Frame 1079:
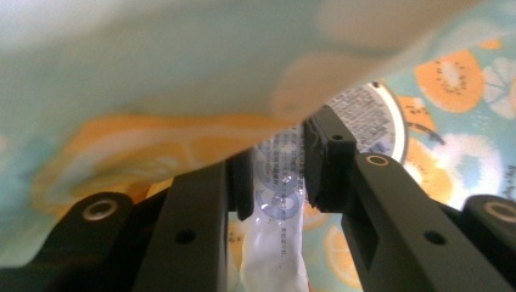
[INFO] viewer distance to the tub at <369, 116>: 12.5 centimetres.
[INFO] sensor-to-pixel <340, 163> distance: 8.1 centimetres.
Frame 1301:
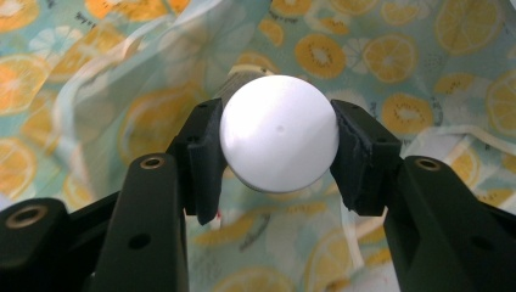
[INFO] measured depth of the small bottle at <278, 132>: 8.1 centimetres.
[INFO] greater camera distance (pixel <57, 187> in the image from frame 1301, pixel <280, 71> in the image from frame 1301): Pixel <280, 71> in the image from frame 1301.
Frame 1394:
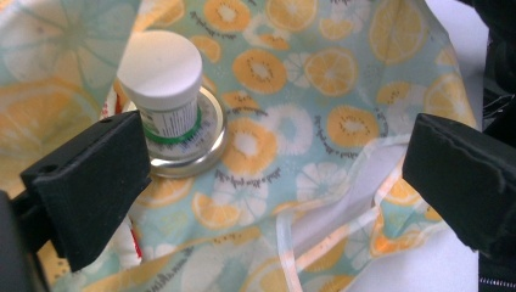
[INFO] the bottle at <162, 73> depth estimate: 12.5 centimetres.
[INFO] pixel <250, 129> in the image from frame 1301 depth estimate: 8.1 centimetres.
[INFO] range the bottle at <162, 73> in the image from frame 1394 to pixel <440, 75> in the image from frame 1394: 19.0 centimetres.
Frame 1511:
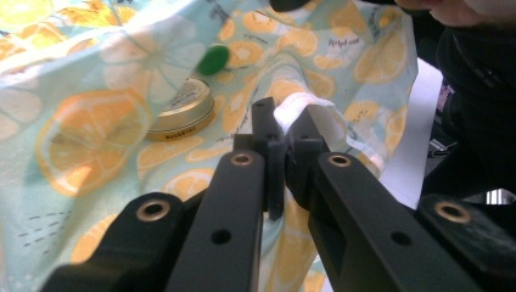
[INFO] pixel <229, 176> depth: 7.0 centimetres.
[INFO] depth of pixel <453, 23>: 18.2 centimetres.
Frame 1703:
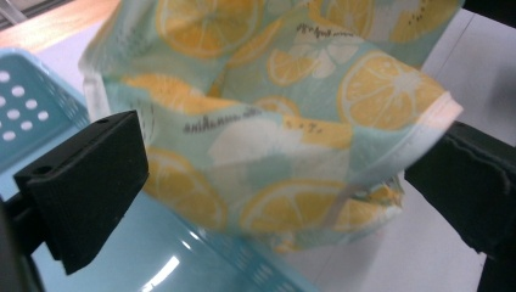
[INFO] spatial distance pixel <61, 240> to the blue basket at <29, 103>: 23.5 centimetres.
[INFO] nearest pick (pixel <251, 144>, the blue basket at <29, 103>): Pixel <251, 144>.
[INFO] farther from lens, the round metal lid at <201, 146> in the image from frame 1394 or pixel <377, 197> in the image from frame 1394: Pixel <377, 197> in the image from frame 1394.
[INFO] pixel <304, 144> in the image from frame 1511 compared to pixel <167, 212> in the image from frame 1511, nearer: Pixel <167, 212> in the image from frame 1511.
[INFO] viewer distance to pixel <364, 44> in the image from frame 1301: 25.2 centimetres.
